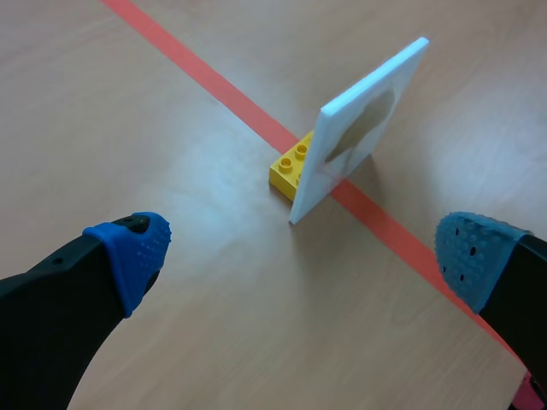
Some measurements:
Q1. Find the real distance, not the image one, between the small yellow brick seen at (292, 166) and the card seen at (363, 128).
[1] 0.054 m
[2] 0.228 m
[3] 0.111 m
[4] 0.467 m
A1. 1

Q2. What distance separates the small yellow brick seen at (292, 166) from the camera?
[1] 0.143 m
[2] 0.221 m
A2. 2

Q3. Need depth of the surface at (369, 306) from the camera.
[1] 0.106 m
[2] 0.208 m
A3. 2

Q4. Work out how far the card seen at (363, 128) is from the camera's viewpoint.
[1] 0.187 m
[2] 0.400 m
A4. 1

